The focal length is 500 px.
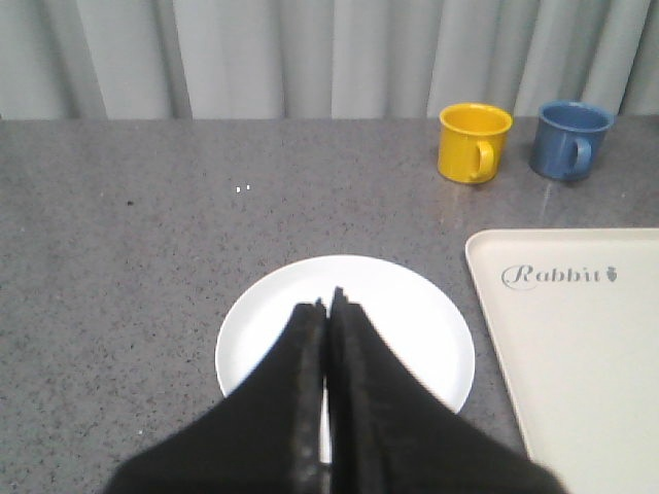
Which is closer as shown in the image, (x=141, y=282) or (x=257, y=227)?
(x=141, y=282)

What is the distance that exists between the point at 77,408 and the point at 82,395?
10 mm

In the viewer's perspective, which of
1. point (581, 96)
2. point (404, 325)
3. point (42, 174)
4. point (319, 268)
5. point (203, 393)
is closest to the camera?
point (203, 393)

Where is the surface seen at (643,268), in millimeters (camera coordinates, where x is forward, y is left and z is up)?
(448, -275, -39)

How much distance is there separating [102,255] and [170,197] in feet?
0.351

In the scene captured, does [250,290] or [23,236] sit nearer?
[250,290]

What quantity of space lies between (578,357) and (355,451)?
358 mm

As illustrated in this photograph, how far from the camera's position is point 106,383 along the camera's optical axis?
1.212ft

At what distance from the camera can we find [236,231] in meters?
0.512

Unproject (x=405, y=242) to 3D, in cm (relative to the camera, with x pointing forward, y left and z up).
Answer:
(49.2, -7.3, -1.8)

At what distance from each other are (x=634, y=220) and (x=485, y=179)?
150 mm

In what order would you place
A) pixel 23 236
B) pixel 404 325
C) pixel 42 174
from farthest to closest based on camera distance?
pixel 42 174
pixel 23 236
pixel 404 325

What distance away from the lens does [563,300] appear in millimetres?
421

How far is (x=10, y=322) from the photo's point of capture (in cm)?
42.0

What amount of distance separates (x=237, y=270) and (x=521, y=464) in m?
0.419

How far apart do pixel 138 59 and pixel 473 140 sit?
44.6cm

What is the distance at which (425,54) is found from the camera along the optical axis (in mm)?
666

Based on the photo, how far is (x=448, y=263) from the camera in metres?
0.464

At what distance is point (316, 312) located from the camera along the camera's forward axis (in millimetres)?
117

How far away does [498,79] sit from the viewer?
2.240 feet

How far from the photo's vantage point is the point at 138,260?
47.8cm

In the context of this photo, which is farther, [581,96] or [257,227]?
[581,96]

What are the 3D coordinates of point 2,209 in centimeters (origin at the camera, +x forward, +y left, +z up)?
(55.2, 35.6, 1.6)
